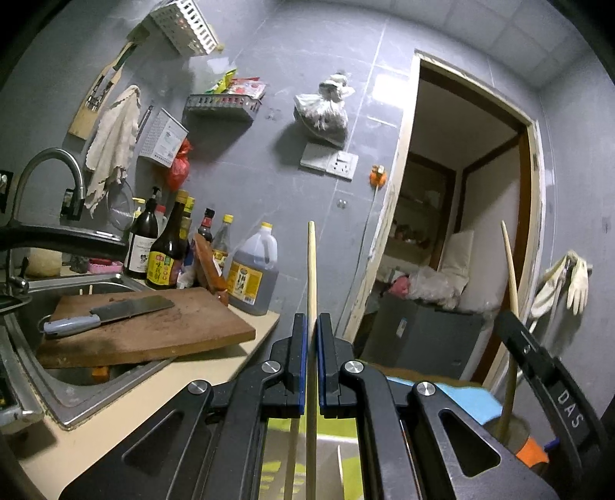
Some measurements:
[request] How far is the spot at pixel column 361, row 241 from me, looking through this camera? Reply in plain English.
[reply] The depth of the spot at pixel column 361, row 241 is 27.7 in.
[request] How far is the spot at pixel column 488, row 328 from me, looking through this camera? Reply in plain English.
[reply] The depth of the spot at pixel column 488, row 328 is 38.7 in.
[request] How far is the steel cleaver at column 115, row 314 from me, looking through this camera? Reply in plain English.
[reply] The depth of the steel cleaver at column 115, row 314 is 11.7 in.
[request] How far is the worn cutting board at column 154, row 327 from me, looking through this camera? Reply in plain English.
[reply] The depth of the worn cutting board at column 154, row 327 is 12.2 in.
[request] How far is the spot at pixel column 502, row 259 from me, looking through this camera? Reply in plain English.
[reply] The depth of the spot at pixel column 502, row 259 is 40.7 in.
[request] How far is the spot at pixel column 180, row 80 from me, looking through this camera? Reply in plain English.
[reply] The depth of the spot at pixel column 180, row 80 is 20.7 in.
